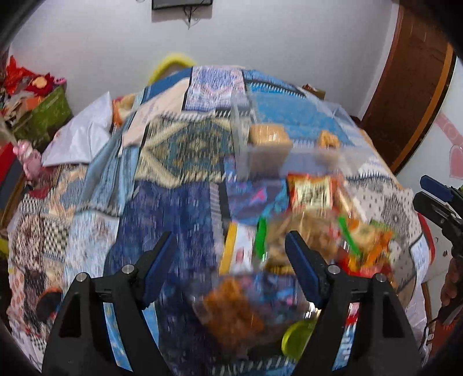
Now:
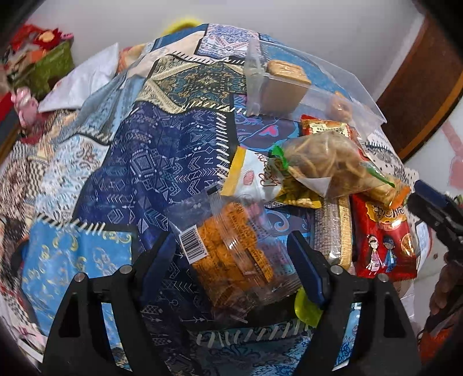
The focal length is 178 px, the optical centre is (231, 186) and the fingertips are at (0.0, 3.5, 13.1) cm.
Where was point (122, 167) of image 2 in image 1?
[136, 247]
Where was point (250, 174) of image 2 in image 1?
[241, 251]
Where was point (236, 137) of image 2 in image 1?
[228, 211]
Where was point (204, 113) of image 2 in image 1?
[198, 187]
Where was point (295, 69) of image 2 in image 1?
[276, 131]
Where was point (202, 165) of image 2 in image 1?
[202, 244]
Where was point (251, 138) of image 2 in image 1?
[242, 209]
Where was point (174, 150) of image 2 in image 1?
[176, 227]
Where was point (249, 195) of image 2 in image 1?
[240, 271]
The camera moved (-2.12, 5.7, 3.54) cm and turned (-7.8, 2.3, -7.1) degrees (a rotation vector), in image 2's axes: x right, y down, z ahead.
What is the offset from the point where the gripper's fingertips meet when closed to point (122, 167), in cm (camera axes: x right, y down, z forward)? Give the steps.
Same point in image 1: (136, 247)
Lens distortion: too large to triangulate
Estimated depth ≈ 17.2 cm
Right of the camera ≈ -12.2 cm
Down from the camera ≈ -2.1 cm
Offset = (right, down, depth) − fingertips = (-12.2, -2.1, 17.2) − (0.0, 3.5, 13.1) = (-12.2, -5.6, 4.1) cm
Would the fingertips close on that exact spot? no
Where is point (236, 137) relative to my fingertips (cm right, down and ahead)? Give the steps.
Same point in image 1: (228, 211)
Lens distortion: small
Without the rotation = (228, 211) rotated by (7.8, -2.3, 7.1) degrees = (219, 186)
Shift in y = 186 − 137 = 49 px
Pixels from centre = 186 − 186 = 0 px
Depth = (focal length × move down − pixels from centre × move ahead) / shift = (178 × 5.7 − 0 × 3.54) / 49 = (1014.6 − 0) / 49 = 1014.6 / 49 = 20.7 cm
Right of the camera ≈ 0.6 cm
Down from the camera ≈ -5.9 cm
Offset = (right, down, depth) − fingertips = (0.6, -5.9, 20.7) − (0.0, 3.5, 13.1) = (0.6, -9.4, 7.6) cm
Would the fingertips close on that exact spot? no
